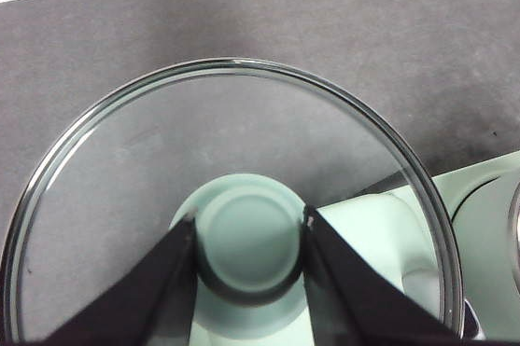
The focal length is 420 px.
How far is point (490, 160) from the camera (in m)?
0.364
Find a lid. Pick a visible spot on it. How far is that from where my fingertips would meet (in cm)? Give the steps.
Where the fingertips would meet: at (253, 224), depth ≈ 12.3 cm
Lid: at (196, 122), depth ≈ 39.3 cm
Forward = object depth - fingertip depth = 39.3 - 12.3 = 27.0 cm
Right of the fingertips ≈ -5.0 cm
Down from the fingertips ≈ -3.0 cm
Straight-line distance = sqrt(forward^2 + right^2 + down^2) = sqrt(27.0^2 + (-5.0)^2 + (-3.0)^2) = 27.6 cm
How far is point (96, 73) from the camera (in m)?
0.437
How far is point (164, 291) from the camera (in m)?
0.084
